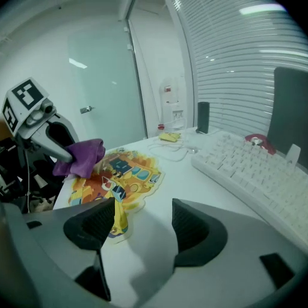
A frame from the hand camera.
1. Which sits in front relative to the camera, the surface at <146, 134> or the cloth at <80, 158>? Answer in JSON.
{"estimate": "cloth at <80, 158>"}
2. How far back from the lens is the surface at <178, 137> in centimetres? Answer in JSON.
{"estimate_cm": 31.8}
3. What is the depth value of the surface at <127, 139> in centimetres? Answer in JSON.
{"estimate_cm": 142.7}
